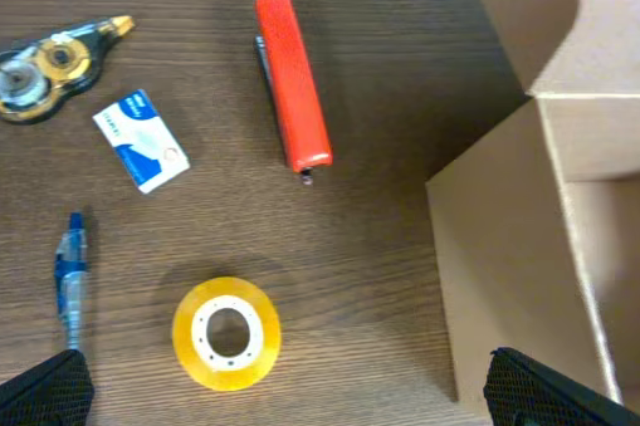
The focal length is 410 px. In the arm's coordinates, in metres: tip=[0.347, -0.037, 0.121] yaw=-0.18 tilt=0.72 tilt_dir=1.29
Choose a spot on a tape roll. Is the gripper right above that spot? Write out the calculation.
Tape roll: at (224, 373)
Where the gripper would land: (269, 351)
Offset right in the image ≈ -0.022 m
Offset up in the image ≈ -0.011 m
Image right, in the arm's axes = (cos(yaw), sin(yaw)) = (cos(-0.18), sin(-0.18)) = (0.984, -0.179)
Image up, in the arm's axes = (-sin(yaw), cos(yaw)) = (0.179, 0.984)
Move = offset right × image right + offset up × image up = -0.022 × (0.984, -0.179) + (-0.011) × (0.179, 0.984) = (-0.024, -0.007) m
Target = tip + move = (0.347, -0.037) + (-0.024, -0.007) = (0.323, -0.044) m
Distance to move = √((-0.024)² + (-0.007)²) = 0.025 m
Lined up (within 0.02 m)? 0.025 ≥ 0.02, so no
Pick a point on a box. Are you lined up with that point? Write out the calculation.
Box: at (562, 207)
Where the gripper would land: (269, 351)
Offset right in the image ≈ 0.102 m
Offset up in the image ≈ 0.053 m
Image right, in the arm's axes = (cos(yaw), sin(yaw)) = (cos(-0.18), sin(-0.18)) = (0.984, -0.179)
Image up, in the arm's axes = (-sin(yaw), cos(yaw)) = (0.179, 0.984)
Move = offset right × image right + offset up × image up = 0.102 × (0.984, -0.179) + 0.053 × (0.179, 0.984) = (0.110, 0.034) m
Target = tip + move = (0.347, -0.037) + (0.110, 0.034) = (0.457, -0.003) m
Distance to move = √(0.110² + 0.034²) = 0.115 m
Lined up (within 0.02 m)? 0.115 ≥ 0.02, so no
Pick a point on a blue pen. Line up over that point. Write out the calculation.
Blue pen: at (71, 254)
Where the gripper would land: (269, 351)
Offset right in the image ≈ -0.106 m
Offset up in the image ≈ 0.047 m
Image right, in the arm's axes = (cos(yaw), sin(yaw)) = (cos(-0.18), sin(-0.18)) = (0.984, -0.179)
Image up, in the arm's axes = (-sin(yaw), cos(yaw)) = (0.179, 0.984)
Move = offset right × image right + offset up × image up = -0.106 × (0.984, -0.179) + 0.047 × (0.179, 0.984) = (-0.096, 0.065) m
Target = tip + move = (0.347, -0.037) + (-0.096, 0.065) = (0.251, 0.028) m
Distance to move = √((-0.096)² + 0.065²) = 0.116 m
Lined up to begin with (within 0.02 m)? 0.116 ≥ 0.02, so no
